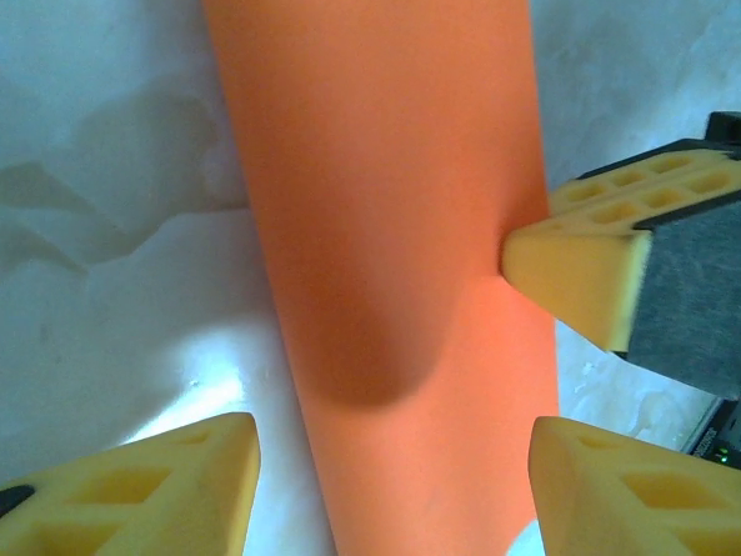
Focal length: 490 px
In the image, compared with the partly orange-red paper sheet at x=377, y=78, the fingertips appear lower.
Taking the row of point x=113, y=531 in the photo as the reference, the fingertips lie above it.
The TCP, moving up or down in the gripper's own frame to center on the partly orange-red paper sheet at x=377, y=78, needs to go 6 centimeters up.
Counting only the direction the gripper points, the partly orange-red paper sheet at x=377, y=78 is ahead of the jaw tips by 3 centimeters.
